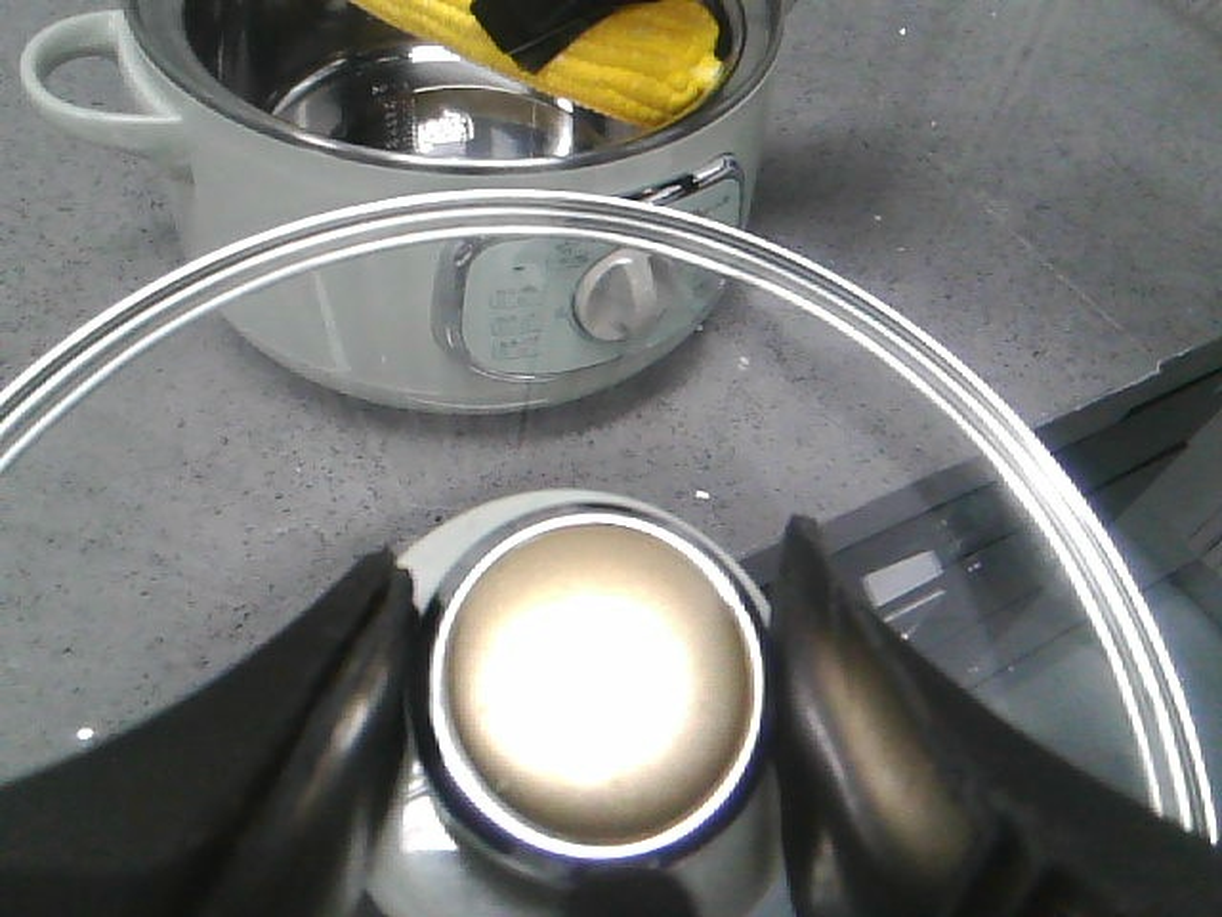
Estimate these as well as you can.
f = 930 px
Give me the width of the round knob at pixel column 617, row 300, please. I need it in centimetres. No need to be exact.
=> 3 cm
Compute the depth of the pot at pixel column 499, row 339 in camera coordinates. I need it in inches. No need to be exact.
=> 13 in
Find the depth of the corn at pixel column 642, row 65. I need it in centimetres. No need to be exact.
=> 34 cm
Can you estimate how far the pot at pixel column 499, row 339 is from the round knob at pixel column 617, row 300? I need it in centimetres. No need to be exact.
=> 4 cm
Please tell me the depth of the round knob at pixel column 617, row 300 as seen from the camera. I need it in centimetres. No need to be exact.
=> 32 cm
